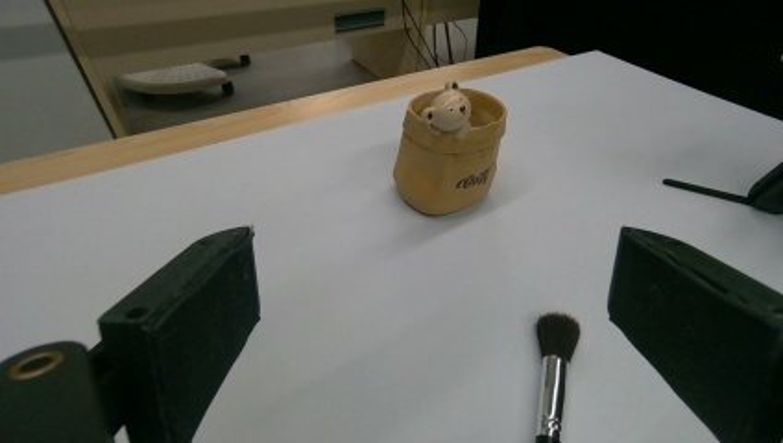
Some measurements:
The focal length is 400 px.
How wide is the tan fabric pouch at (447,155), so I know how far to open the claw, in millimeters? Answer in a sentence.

A grasp on the tan fabric pouch at (447,155) requires a jaw opening of about 76 millimeters.

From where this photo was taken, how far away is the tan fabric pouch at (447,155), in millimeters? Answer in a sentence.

The tan fabric pouch at (447,155) appears at a camera distance of 288 millimeters.

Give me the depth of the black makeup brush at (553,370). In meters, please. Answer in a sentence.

The black makeup brush at (553,370) sits 0.220 meters from the camera.

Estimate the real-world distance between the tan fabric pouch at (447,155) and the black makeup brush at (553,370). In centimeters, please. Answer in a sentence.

The direct distance between the tan fabric pouch at (447,155) and the black makeup brush at (553,370) works out to 15.4 centimeters.

